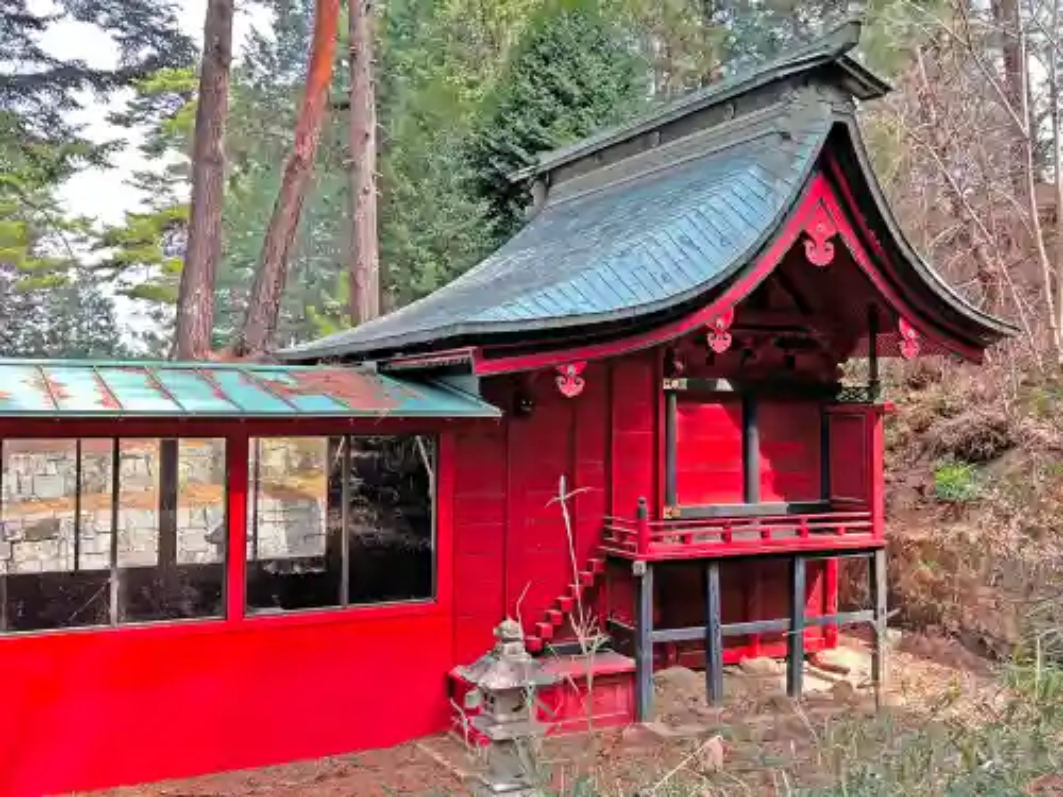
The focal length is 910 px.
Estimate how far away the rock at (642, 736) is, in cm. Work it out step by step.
Opposite edges: (621, 737), (663, 737)
Physical size: about 32.1 cm
Apparent size = 663 - 621 = 42 px
Depth = focal length * physical size / apparent size = 910 * 32.1 / 42 = 695.5 cm
